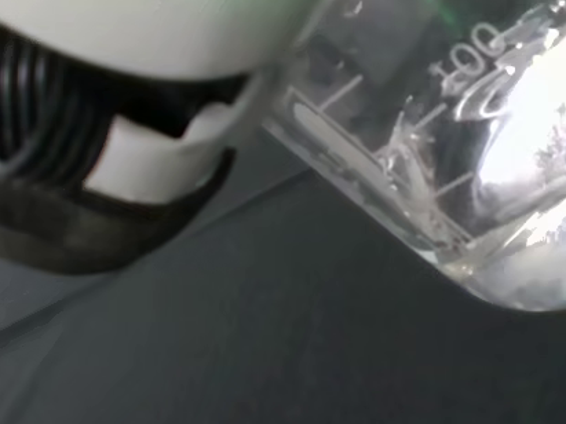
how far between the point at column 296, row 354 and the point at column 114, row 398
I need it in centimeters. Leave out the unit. 12.1
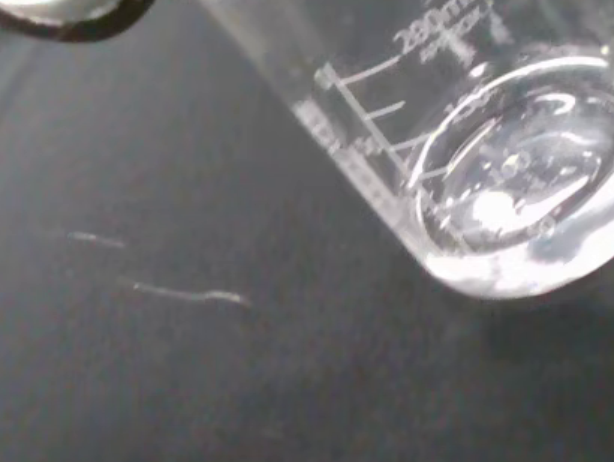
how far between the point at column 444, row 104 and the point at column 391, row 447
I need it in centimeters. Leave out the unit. 7.8
